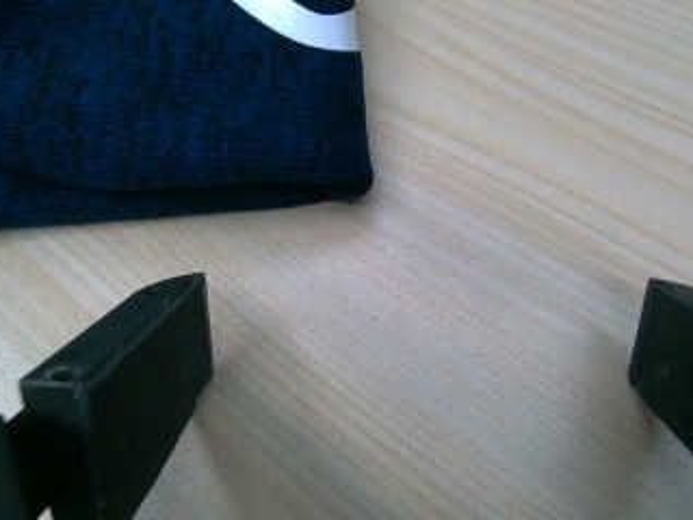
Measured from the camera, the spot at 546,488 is 9.4cm away.
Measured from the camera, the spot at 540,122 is 13.4cm away.
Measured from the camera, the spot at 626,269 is 11.3cm away.
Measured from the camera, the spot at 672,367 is 7.6cm away.
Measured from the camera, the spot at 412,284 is 11.4cm away.
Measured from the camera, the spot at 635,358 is 8.7cm away.
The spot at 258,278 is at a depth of 11.7cm.
